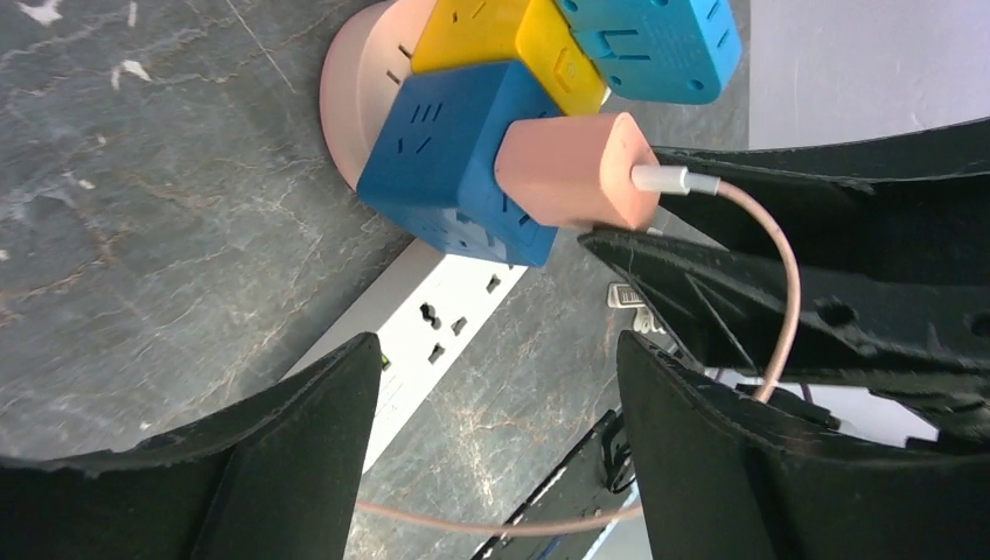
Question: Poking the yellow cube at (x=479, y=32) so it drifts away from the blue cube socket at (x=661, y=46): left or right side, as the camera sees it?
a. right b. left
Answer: a

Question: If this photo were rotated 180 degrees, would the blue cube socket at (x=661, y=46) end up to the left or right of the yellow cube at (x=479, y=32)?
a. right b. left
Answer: b

